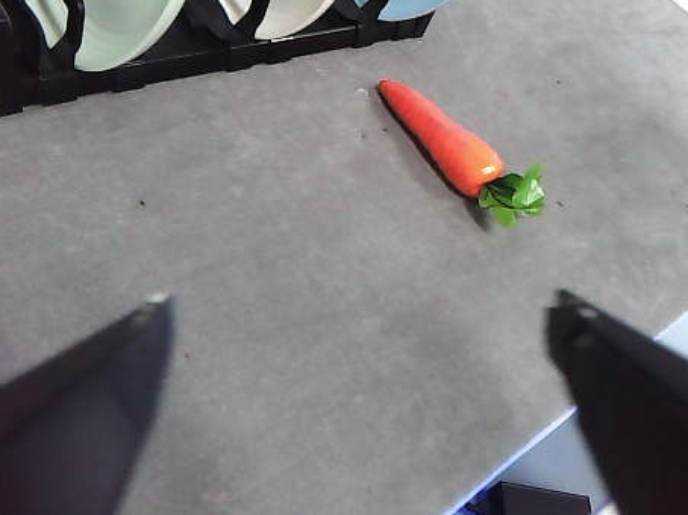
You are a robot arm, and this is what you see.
> Judging by the camera image, is 'the gripper is not to the right of the carrot' true or false?
a. false
b. true
b.
> With 12 o'clock as straight ahead, which is closer to the direction of the carrot for a viewer in front of the camera looking back at it: 3 o'clock or 9 o'clock?
a. 3 o'clock
b. 9 o'clock
b.
